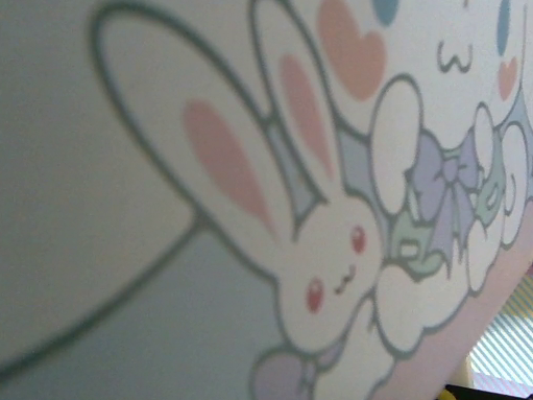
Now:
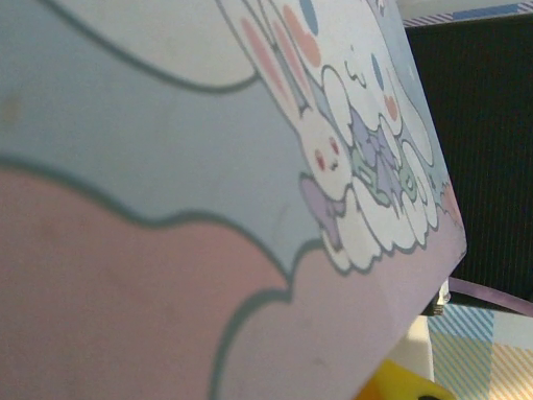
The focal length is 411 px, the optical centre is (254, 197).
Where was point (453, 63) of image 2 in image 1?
out of view
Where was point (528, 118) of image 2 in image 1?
out of view
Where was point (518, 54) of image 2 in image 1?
out of view
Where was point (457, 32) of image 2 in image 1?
out of view
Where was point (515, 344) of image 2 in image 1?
out of view
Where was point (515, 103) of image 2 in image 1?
out of view
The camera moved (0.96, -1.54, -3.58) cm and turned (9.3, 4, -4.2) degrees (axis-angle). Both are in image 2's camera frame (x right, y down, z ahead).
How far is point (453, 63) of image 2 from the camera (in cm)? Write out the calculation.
Same point in image 1: out of view, so can't triangulate
Estimated depth: about 43.5 cm
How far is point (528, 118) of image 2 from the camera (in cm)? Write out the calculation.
Same point in image 1: out of view, so can't triangulate
Estimated depth: about 39.8 cm
